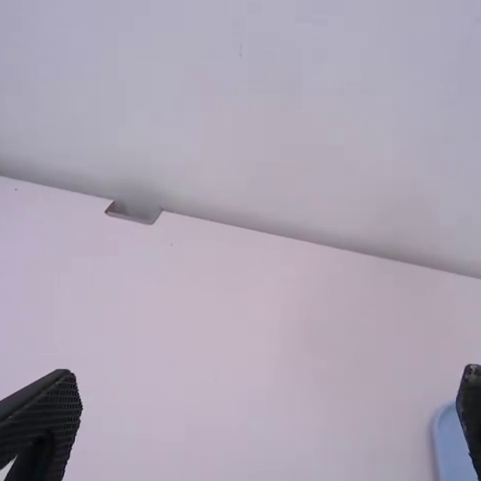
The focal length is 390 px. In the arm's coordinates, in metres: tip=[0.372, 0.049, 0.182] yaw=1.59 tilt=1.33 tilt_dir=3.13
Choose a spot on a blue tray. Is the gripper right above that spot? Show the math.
Blue tray: at (454, 463)
Going straight down, the gripper lands: below the picture
Gap right in the picture ~ 0.168 m
Gap up in the picture ~ 0.073 m
Picture right, in the arm's axes = (cos(yaw), sin(yaw)) = (cos(1.59), sin(1.59)) = (-0.019, 1.000)
Picture up, in the arm's axes = (-sin(yaw), cos(yaw)) = (-1.000, -0.019)
Move = gap right * picture right + gap up * picture up = 0.168 * (-0.019, 1.000) + 0.073 * (-1.000, -0.019) = (-0.076, 0.167) m
New position = tip + move = (0.372, 0.049) + (-0.076, 0.167) = (0.296, 0.216) m
Length of the move = sqrt((-0.076)**2 + 0.167**2) = 0.183 m
Lined up (within 0.02 m)? 0.183 >= 0.02, so no
